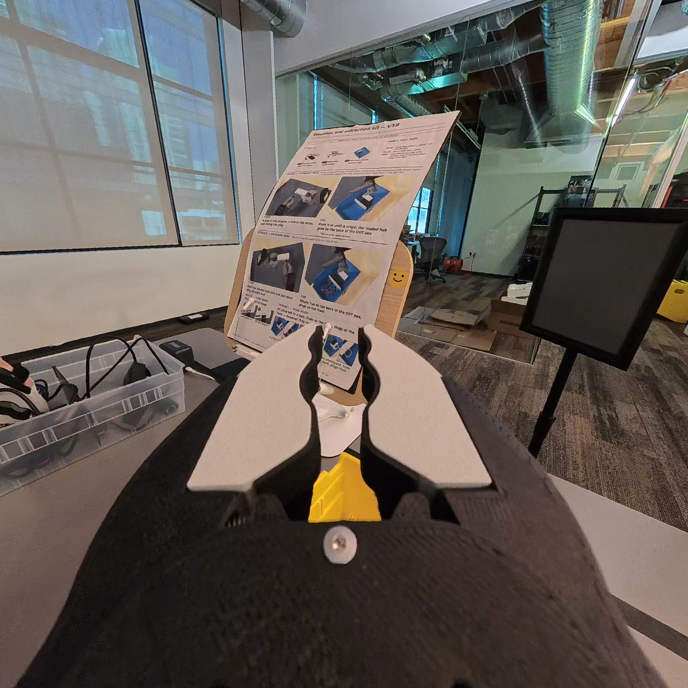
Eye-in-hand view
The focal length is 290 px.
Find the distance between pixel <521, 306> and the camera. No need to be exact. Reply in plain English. Pixel <521, 306> is at a depth of 2.9 m.
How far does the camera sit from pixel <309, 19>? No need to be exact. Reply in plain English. Relative to the camera, pixel <309, 19> sits at a depth of 2.6 m.
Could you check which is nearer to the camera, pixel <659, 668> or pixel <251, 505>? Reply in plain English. Comparing how far pixel <659, 668> and pixel <251, 505> are from the camera, the nearer is pixel <251, 505>.
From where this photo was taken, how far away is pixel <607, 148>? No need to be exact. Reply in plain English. The estimated depth of pixel <607, 148> from the camera is 4.5 m.
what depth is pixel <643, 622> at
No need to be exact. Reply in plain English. From the viewpoint of this photo, pixel <643, 622> is 0.3 m away.
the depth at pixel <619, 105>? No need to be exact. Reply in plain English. The range from the camera to pixel <619, 105> is 3.4 m.
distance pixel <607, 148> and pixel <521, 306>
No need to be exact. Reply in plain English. The distance separating pixel <607, 148> and pixel <521, 306> is roughly 3.8 m.
